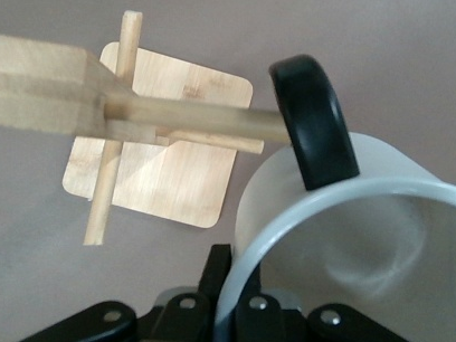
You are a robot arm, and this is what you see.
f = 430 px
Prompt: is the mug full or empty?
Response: looks empty

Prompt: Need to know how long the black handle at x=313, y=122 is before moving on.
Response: 4 centimeters

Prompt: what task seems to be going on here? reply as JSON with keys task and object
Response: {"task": "hanging on or removing from a peg rack", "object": "mug"}

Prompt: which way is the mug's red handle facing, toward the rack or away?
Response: toward the rack, but it's black

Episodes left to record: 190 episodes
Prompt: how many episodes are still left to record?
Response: There are 190 episodes left to record.

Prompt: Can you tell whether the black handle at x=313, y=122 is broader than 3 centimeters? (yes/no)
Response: No

